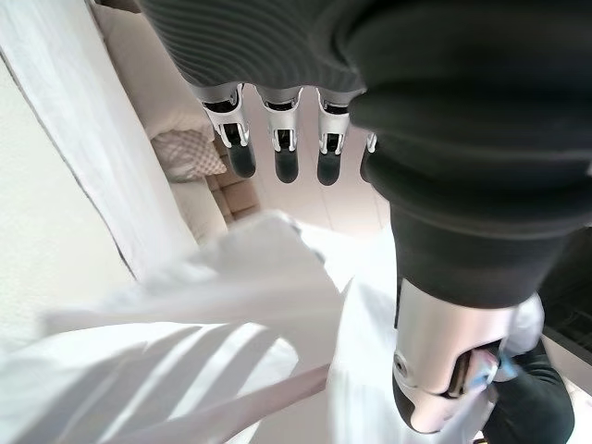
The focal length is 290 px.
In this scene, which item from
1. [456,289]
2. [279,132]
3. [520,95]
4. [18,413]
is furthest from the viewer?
[279,132]

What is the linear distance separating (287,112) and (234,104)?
36 mm

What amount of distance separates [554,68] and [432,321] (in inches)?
2.14

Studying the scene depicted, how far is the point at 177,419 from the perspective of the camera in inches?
5.36

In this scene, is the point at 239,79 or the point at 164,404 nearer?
the point at 239,79

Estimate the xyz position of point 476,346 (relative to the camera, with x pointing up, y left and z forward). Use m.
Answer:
(-0.026, -0.043, 0.071)

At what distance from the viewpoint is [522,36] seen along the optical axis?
39mm

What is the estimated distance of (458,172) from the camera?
52 millimetres

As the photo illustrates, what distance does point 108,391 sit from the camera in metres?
0.136

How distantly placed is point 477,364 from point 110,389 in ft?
0.502

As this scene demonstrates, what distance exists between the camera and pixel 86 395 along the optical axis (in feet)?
0.432

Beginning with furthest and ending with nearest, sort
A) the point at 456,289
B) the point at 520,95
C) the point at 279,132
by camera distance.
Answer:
the point at 279,132 > the point at 456,289 > the point at 520,95

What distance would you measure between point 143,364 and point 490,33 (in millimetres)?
178

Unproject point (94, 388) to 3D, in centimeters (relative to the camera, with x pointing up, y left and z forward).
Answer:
(-7.0, 9.6, 13.4)

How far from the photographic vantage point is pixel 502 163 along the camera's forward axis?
47mm

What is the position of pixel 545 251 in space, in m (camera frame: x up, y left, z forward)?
(-0.002, -0.048, 0.057)

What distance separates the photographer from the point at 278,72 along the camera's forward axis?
75 mm

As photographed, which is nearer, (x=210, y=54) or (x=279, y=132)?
(x=210, y=54)

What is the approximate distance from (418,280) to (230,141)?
12.7 cm

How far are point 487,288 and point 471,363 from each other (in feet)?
0.080

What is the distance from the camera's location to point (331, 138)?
0.547ft

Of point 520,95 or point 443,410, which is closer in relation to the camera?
point 520,95

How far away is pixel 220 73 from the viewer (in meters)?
0.082
